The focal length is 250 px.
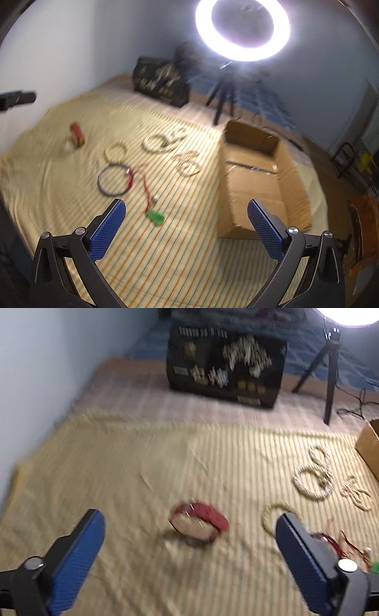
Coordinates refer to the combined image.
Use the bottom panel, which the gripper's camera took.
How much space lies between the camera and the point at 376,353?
141.9 centimetres

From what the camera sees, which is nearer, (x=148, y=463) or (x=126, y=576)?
(x=126, y=576)

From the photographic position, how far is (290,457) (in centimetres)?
37.8

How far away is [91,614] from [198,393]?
436 mm

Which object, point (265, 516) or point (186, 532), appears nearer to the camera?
point (186, 532)

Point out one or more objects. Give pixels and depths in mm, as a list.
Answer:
- yellow striped cloth (147,595): 225 mm
- black jewelry display box (227,366): 451 mm
- tripod (333,365): 421 mm

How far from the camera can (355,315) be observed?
340 millimetres

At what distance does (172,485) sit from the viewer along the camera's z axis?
0.328m

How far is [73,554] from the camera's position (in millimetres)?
78

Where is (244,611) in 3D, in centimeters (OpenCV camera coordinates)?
(5.6, 15.7, 21.6)

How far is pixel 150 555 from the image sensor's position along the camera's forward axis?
0.257 meters

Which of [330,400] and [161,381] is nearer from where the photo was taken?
[330,400]

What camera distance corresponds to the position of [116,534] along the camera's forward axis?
0.272 meters

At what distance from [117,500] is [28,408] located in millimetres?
215

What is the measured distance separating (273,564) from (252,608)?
59mm

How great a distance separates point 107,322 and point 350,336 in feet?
5.817

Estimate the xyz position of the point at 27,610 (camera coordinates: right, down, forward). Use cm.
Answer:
(-4.5, 4.2, 4.8)

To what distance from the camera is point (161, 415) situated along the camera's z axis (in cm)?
44.0
